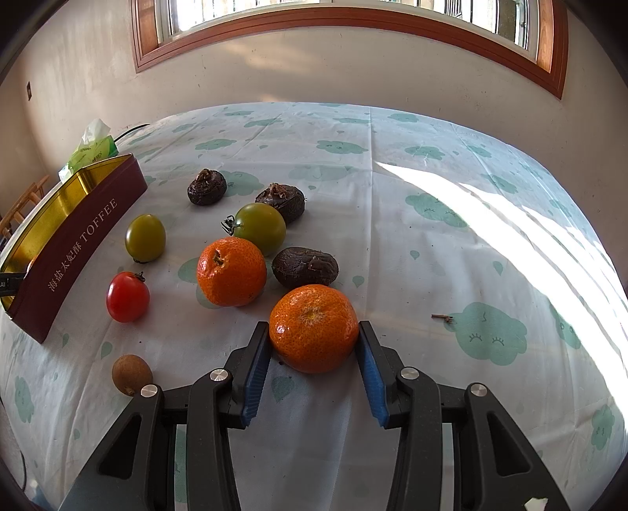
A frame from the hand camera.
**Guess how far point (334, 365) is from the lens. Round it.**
4 in, roughly.

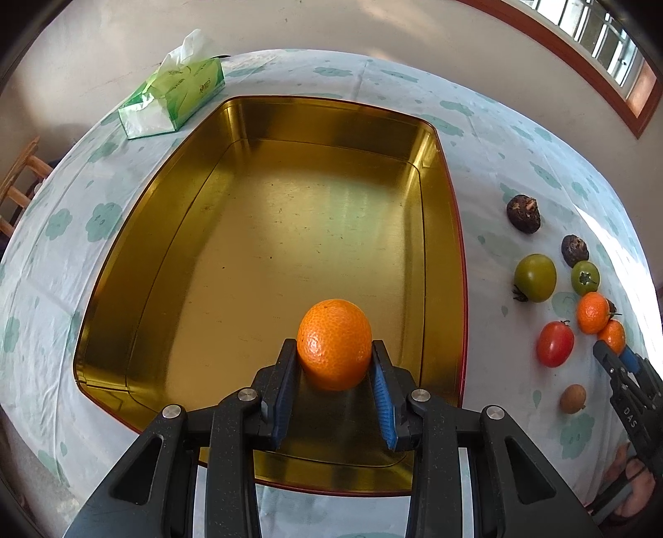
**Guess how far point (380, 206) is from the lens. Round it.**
7 in, roughly.

